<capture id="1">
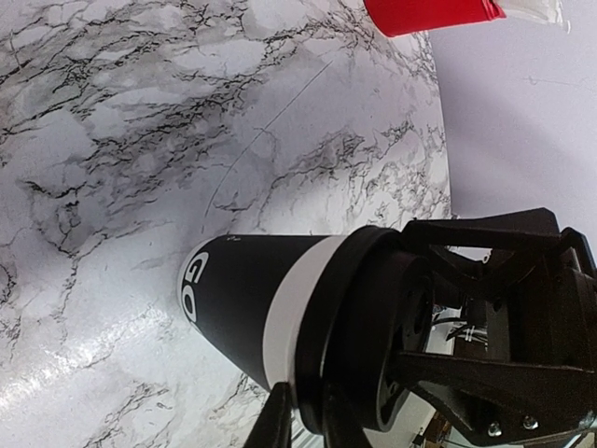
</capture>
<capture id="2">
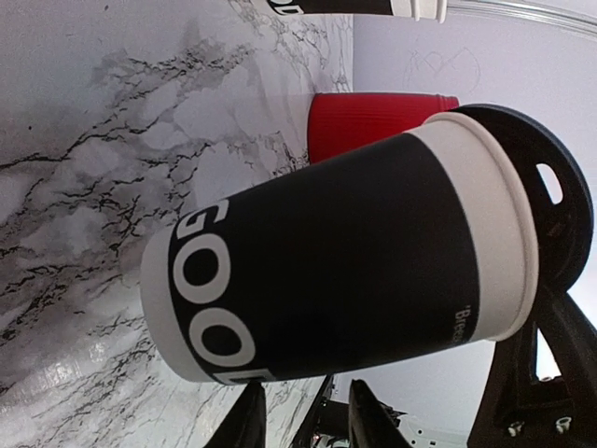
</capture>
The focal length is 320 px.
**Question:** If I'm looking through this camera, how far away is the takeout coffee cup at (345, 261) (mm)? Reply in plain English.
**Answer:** The takeout coffee cup at (345, 261) sits about 73 mm away.

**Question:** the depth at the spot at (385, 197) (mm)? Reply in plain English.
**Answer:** It's 73 mm away.

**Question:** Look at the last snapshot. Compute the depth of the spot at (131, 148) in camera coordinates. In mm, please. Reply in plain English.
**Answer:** Roughly 112 mm from the viewpoint.

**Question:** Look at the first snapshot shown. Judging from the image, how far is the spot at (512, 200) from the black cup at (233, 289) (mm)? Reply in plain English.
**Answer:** 627 mm

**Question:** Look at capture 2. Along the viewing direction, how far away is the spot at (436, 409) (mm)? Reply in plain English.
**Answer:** Close to 647 mm.

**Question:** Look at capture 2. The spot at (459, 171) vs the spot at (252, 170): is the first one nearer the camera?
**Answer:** Yes

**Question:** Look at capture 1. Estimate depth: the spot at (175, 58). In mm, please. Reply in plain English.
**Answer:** 156 mm, roughly.

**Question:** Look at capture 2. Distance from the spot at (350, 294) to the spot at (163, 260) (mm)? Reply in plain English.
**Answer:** Somewhere around 53 mm.

